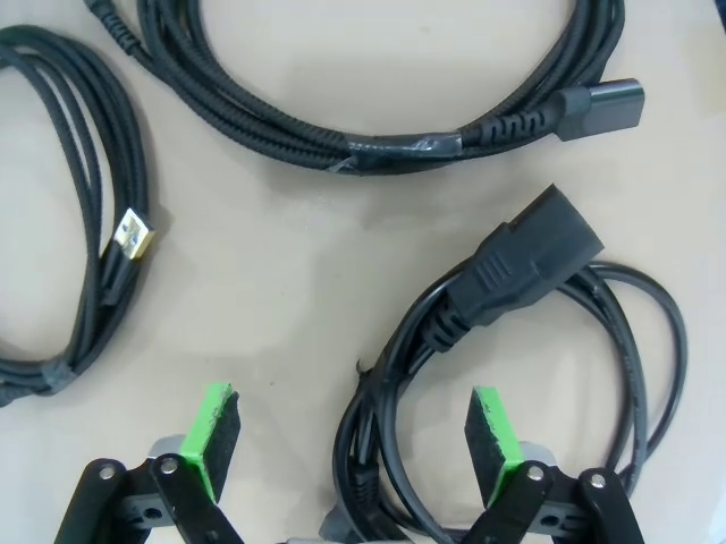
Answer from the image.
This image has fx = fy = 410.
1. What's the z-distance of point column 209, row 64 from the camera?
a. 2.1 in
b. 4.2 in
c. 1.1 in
b.
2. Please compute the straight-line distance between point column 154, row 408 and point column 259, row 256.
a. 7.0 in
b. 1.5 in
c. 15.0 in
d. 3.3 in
d.
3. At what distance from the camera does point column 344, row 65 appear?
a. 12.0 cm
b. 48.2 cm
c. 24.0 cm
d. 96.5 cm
a.
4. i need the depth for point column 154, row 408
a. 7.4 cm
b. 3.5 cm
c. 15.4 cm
c.
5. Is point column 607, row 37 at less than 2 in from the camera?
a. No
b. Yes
a.
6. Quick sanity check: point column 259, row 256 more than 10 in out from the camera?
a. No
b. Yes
a.
